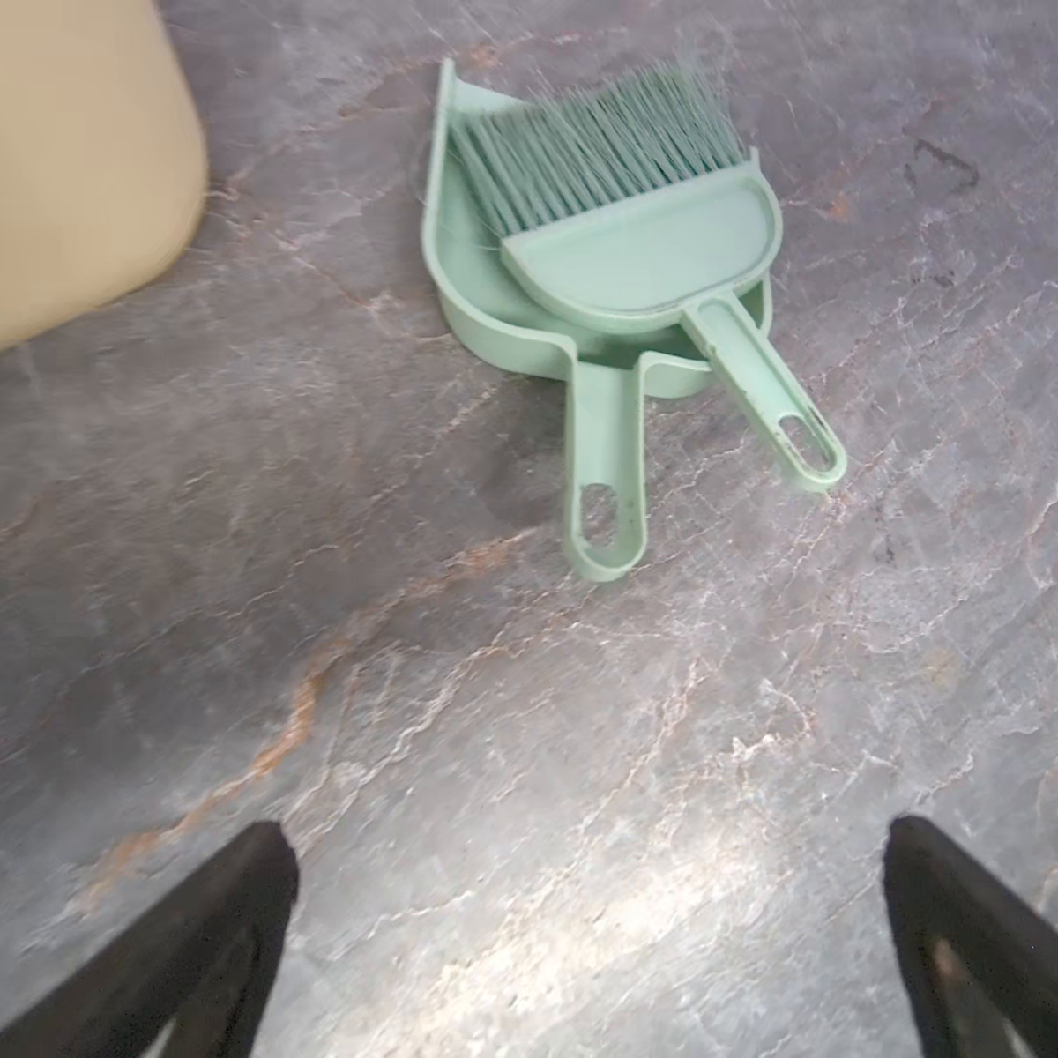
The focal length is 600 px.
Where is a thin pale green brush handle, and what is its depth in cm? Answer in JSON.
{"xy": [749, 365], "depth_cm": 22.4}
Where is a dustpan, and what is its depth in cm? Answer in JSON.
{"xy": [614, 368], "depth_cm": 22.9}
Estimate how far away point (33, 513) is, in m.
0.195
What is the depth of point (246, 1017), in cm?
8.1
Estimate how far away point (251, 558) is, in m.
0.208
